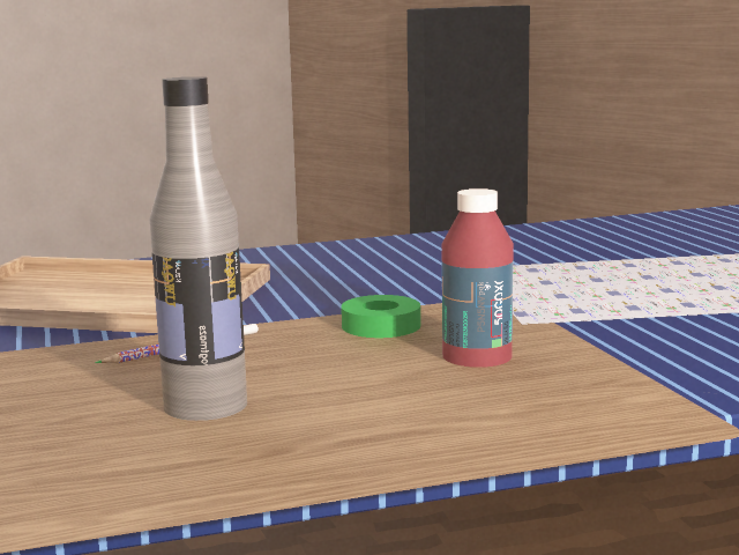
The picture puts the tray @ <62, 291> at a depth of 42 in.
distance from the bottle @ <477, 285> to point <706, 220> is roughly 25 in
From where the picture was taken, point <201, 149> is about 28 in away.
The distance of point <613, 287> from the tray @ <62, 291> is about 21 in.
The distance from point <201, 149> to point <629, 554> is 76 in.
